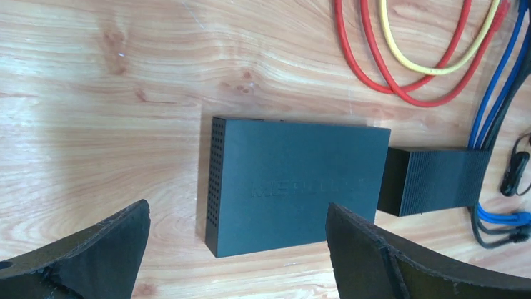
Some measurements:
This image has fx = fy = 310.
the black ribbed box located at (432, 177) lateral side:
Right.
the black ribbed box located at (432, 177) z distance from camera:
31 centimeters.
